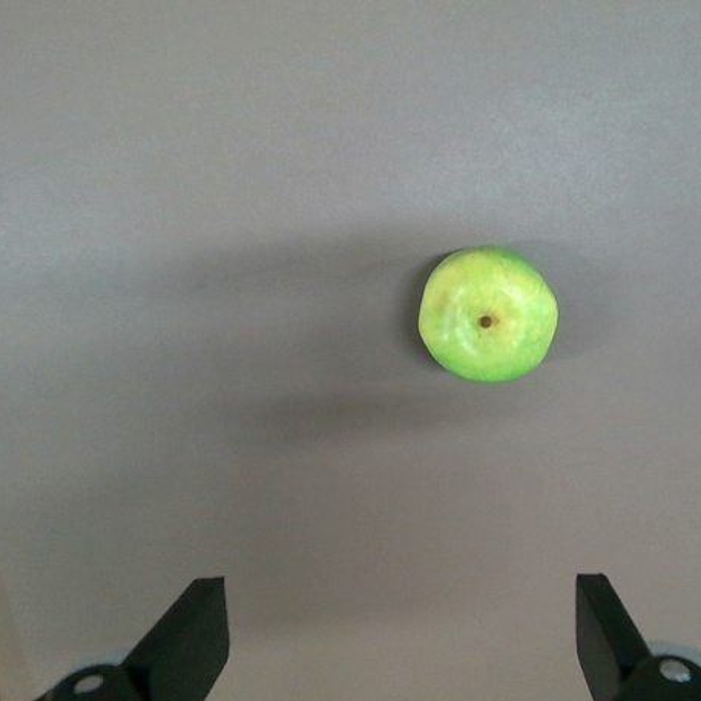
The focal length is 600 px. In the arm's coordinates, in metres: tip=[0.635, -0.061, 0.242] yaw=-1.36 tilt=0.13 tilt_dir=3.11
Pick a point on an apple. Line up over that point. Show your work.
Apple: pixel (488, 313)
Going straight down, the gripper lands at: (432, 372)
Error right in the image ≈ 0.034 m
Error up in the image ≈ 0.048 m
Image right, in the arm's axes = (cos(yaw), sin(yaw)) = (cos(-1.36), sin(-1.36)) = (0.209, -0.978)
Image up, in the arm's axes = (-sin(yaw), cos(yaw)) = (0.978, 0.209)
Move = error right × image right + error up × image up = 0.034 × (0.209, -0.978) + 0.048 × (0.978, 0.209) = (0.054, -0.023) m
Target = tip + move = (0.635, -0.061) + (0.054, -0.023) = (0.689, -0.084) m
Length of the move = √(0.054² + (-0.023)²) = 0.059 m
Lined up to begin with (within 0.02 m)? 0.059 ≥ 0.02, so no
